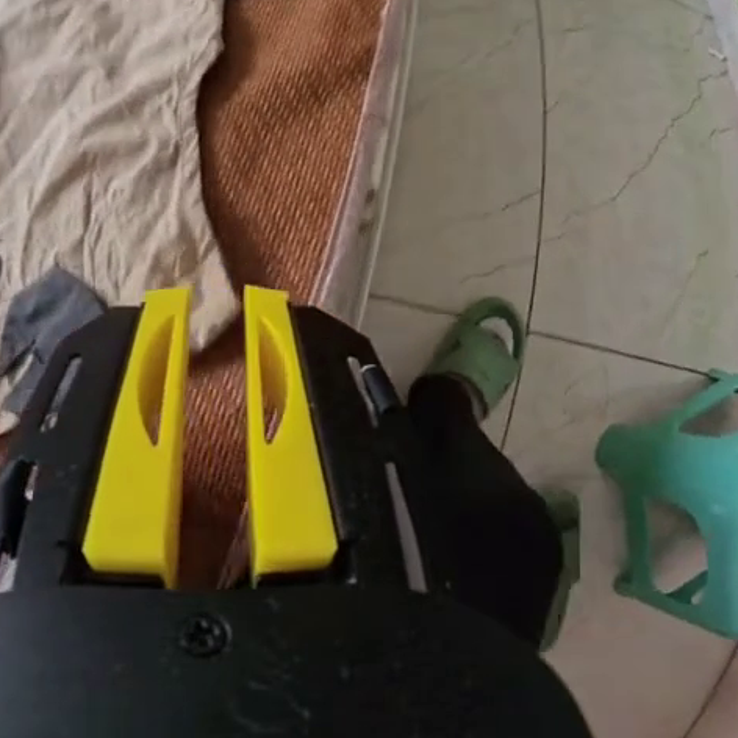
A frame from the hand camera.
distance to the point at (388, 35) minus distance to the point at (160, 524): 17.0 centimetres.
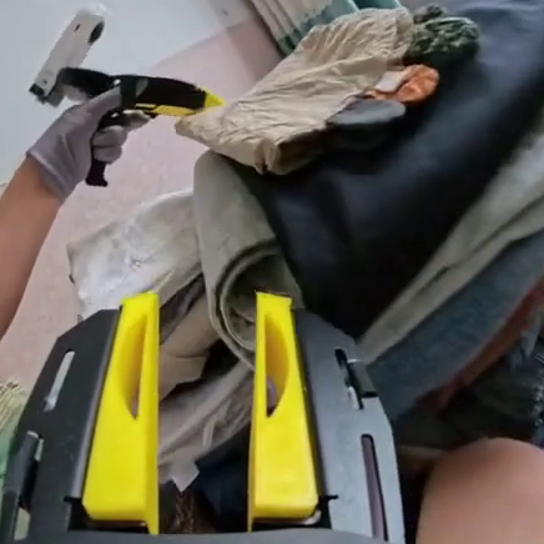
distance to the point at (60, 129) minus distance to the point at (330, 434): 21.9 centimetres.
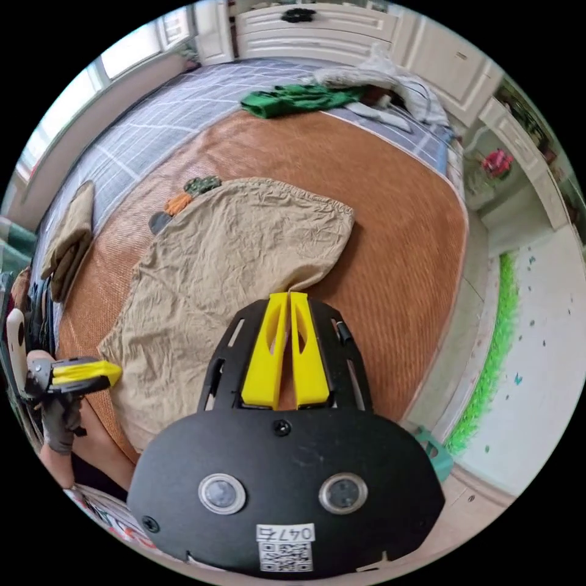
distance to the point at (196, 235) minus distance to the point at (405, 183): -3.8 centimetres.
